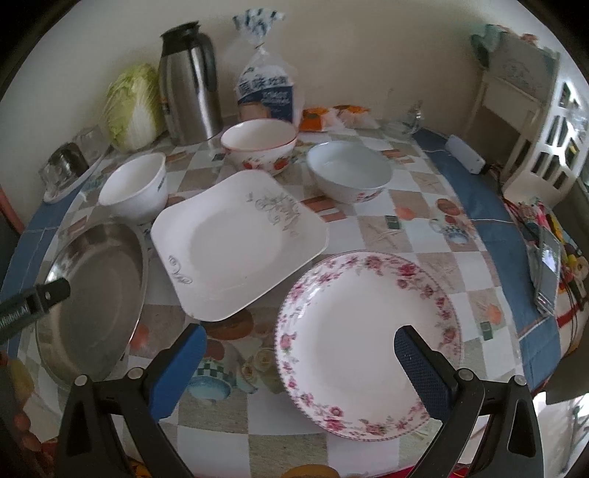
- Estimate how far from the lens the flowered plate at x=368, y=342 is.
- 19.5 cm
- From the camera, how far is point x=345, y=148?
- 30.1 cm
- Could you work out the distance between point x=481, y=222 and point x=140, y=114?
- 70.4 cm
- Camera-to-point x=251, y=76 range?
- 30.8 cm
